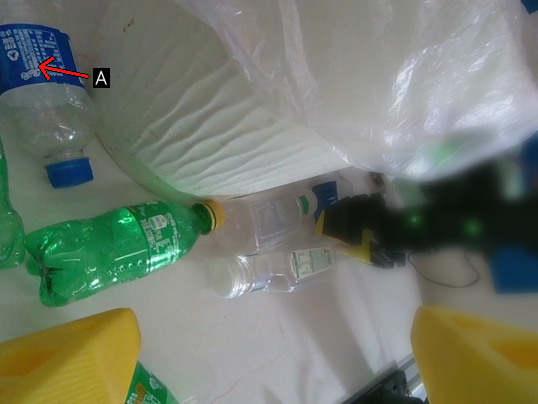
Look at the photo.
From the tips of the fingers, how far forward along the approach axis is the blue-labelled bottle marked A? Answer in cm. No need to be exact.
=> 18 cm
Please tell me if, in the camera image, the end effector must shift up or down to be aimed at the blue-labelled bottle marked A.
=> up
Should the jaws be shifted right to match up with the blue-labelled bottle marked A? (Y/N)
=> N
